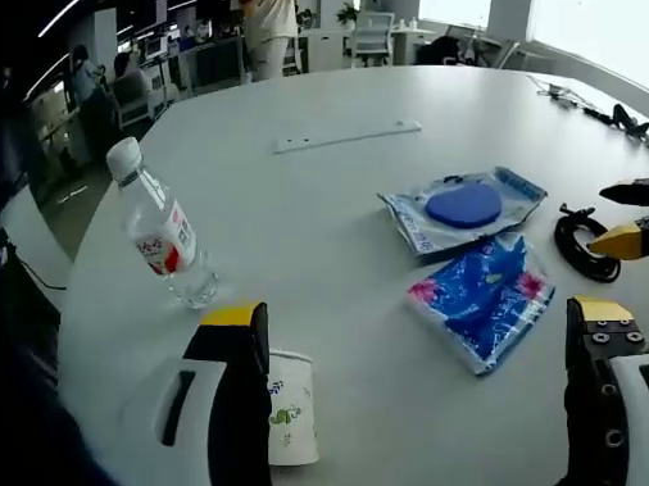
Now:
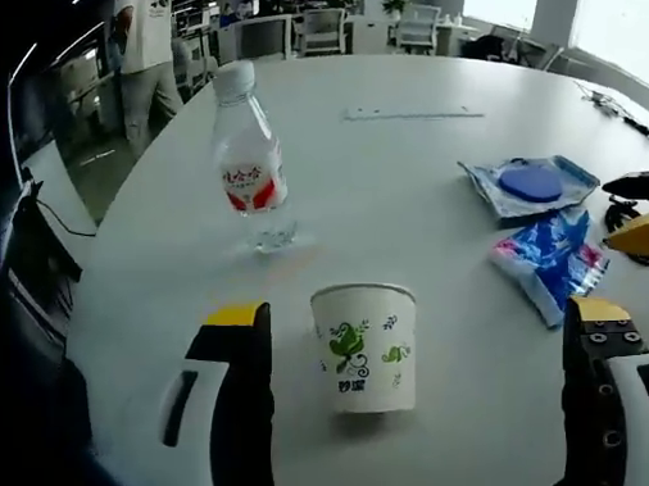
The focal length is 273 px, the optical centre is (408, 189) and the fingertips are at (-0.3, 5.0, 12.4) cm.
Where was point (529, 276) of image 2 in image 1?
[441, 325]
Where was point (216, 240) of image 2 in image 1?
[157, 296]
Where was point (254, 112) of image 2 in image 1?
[146, 186]
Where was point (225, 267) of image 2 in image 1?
[164, 322]
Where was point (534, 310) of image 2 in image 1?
[455, 359]
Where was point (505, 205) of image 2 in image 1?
[429, 238]
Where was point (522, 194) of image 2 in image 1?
[451, 221]
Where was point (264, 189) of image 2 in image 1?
[170, 256]
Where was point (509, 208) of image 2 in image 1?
[433, 240]
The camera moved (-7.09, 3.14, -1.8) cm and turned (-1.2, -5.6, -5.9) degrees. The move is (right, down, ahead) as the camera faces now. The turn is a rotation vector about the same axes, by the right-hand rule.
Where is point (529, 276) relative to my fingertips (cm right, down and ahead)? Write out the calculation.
Same point in image 1: (441, 325)
Lens distortion: too large to triangulate
Depth by eye ≈ 21.6 cm
Right of the camera ≈ 10.7 cm
Down from the camera ≈ 7.7 cm
Offset = (right, down, depth) - fingertips = (10.7, 7.7, 21.6) - (-0.3, 5.0, 12.4) = (11.0, 2.7, 9.2) cm
Between the fingers? no
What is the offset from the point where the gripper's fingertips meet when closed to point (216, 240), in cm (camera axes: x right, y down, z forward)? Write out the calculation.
Same point in image 1: (157, 296)
Lens distortion: too large to triangulate
Depth by eye ≈ 23.7 cm
Right of the camera ≈ -20.9 cm
Down from the camera ≈ 5.6 cm
Offset = (right, down, depth) - fingertips = (-20.9, 5.6, 23.7) - (-0.3, 5.0, 12.4) = (-20.6, 0.6, 11.3) cm
Between the fingers? no
